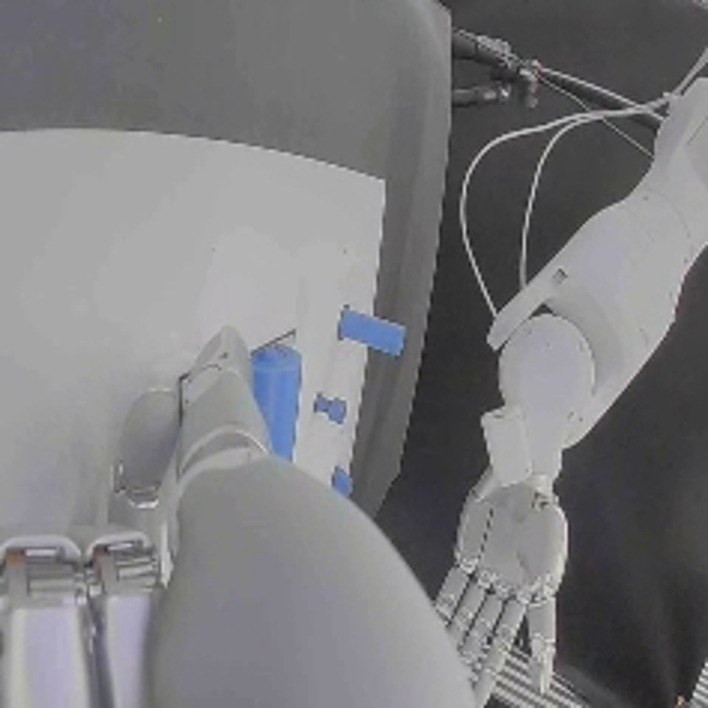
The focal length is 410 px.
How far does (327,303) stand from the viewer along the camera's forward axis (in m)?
0.277

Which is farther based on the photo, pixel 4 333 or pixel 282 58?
pixel 282 58

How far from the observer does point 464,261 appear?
2.785 ft

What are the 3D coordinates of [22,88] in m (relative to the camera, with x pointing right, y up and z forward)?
(-0.077, 0.063, 0.076)

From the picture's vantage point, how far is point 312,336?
0.849ft

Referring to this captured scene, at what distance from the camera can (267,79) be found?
0.606 feet

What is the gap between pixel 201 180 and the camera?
0.148 metres

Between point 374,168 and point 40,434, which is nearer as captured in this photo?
point 40,434

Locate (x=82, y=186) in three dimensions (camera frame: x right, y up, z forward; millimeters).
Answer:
(-73, 44, 97)

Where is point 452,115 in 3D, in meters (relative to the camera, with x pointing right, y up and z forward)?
(0.215, 0.382, 0.802)

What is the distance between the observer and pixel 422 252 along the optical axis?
61.2 cm

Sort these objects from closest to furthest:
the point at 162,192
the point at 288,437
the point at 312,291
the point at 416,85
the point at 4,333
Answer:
the point at 4,333, the point at 162,192, the point at 288,437, the point at 312,291, the point at 416,85

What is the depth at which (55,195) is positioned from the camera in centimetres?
8.9

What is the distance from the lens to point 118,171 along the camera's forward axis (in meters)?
0.110

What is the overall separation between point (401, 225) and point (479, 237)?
0.424 meters

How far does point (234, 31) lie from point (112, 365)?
12.8 cm

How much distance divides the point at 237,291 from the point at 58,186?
9.4 centimetres

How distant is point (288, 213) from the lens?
8.46 inches

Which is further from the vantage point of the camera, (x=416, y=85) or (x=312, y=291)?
(x=416, y=85)

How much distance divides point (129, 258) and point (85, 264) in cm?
1.8

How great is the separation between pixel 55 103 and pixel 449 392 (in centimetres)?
84.5

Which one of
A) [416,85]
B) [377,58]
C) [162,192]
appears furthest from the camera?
[416,85]

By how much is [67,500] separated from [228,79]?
0.488 ft
